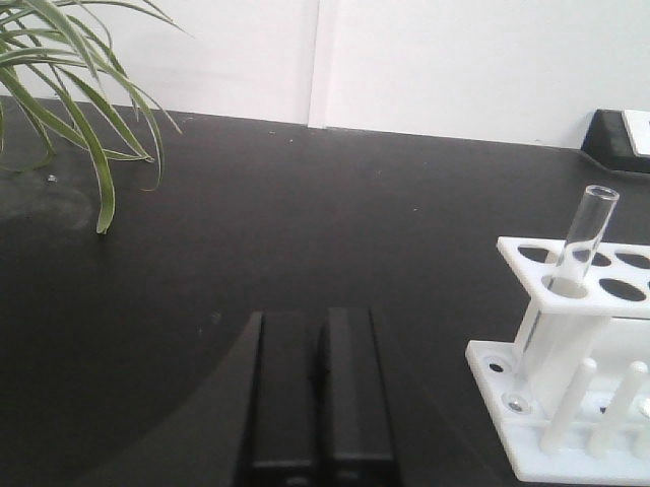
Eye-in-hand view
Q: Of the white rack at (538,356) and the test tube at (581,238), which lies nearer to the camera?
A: test tube
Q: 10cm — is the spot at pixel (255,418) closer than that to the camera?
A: Yes
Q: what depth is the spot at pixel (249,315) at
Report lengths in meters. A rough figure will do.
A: 0.37
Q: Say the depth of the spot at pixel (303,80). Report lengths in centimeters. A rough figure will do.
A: 77
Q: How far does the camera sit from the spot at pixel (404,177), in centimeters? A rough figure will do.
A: 64
